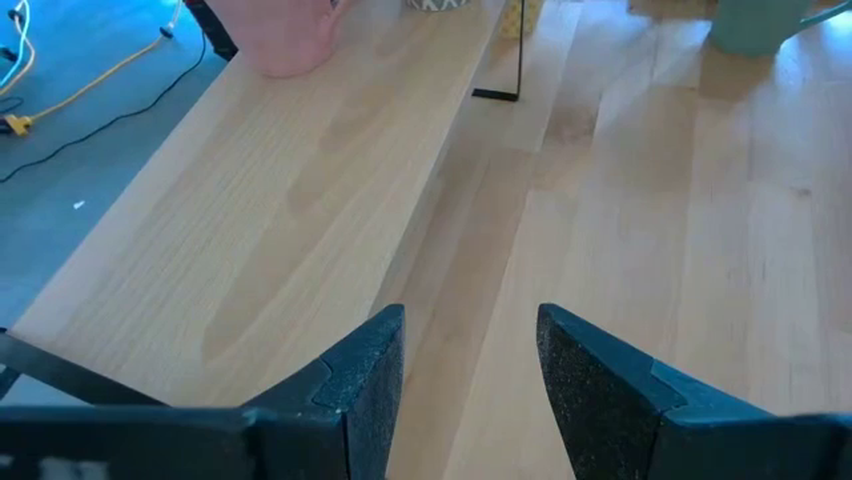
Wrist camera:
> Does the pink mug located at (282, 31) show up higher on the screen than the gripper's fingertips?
Yes.
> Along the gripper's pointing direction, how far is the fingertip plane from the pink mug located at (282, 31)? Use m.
0.216 metres.
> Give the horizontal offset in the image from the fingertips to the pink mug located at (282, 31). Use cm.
10.8 centimetres left.
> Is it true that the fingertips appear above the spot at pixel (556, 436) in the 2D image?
Yes.
